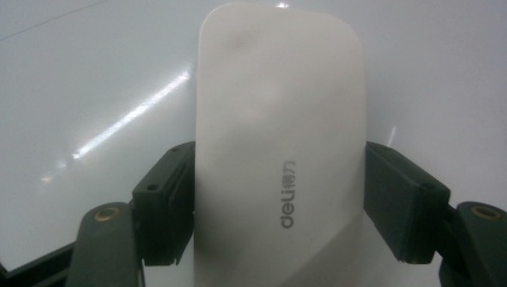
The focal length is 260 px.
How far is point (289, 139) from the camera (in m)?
0.091
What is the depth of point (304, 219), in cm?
9.1
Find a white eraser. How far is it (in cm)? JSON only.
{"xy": [280, 140], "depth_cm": 9.0}
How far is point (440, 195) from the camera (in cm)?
6.7
